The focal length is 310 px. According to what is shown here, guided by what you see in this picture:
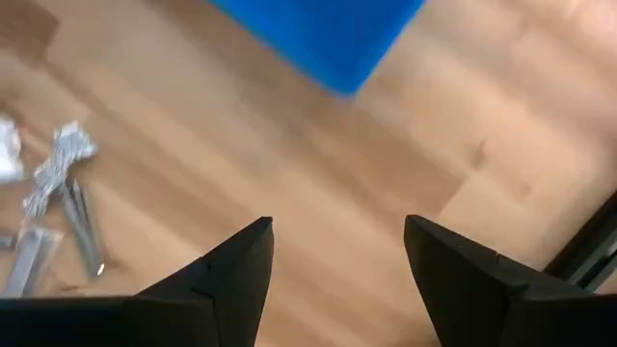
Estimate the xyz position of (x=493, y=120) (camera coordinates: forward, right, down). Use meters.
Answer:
(0.223, 0.129, -0.039)

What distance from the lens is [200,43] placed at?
0.736ft

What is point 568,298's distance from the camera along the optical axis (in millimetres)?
48

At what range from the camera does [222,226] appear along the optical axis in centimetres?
24.4

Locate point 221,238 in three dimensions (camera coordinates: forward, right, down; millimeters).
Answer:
(246, -73, 51)

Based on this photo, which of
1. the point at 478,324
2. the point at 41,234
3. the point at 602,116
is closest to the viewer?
the point at 478,324

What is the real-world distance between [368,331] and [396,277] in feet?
0.170

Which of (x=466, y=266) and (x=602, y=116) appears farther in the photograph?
(x=602, y=116)

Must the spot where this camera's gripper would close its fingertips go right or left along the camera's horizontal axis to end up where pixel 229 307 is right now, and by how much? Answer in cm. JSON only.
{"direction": "left", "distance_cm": 2.8}

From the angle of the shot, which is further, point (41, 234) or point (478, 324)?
point (41, 234)

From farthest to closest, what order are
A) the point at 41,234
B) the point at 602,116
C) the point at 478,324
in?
the point at 41,234 → the point at 602,116 → the point at 478,324

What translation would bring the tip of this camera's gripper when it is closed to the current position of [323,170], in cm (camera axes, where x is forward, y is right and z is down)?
(12.5, -0.3, -2.1)

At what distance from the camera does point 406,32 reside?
21.6cm

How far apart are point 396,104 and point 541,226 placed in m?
0.144

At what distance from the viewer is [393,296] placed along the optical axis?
247mm

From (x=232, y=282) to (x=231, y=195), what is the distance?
0.590ft

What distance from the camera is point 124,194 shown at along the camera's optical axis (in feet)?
0.800

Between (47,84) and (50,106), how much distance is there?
0.016m

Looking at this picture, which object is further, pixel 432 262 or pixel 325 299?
pixel 325 299

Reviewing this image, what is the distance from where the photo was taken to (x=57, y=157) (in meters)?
0.229

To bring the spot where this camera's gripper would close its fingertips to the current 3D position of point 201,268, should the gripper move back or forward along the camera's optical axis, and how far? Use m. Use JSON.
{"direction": "back", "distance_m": 0.041}

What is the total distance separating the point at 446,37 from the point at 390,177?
0.106 meters

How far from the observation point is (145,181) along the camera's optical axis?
9.51 inches

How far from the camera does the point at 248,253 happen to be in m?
0.076

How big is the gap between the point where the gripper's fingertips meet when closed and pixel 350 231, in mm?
135

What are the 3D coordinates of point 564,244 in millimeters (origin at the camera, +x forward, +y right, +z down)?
(235, 191, 54)

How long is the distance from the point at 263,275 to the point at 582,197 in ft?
0.834
